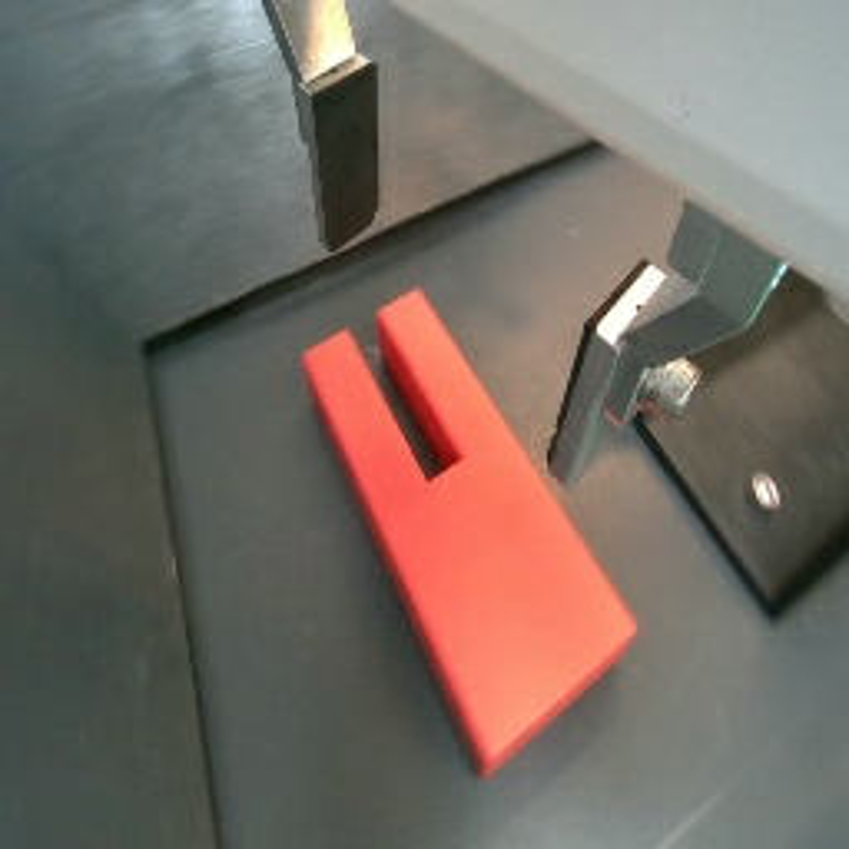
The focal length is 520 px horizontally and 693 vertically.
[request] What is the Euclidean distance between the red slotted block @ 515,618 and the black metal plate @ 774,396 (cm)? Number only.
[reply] 15.6
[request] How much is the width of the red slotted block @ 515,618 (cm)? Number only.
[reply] 6.4
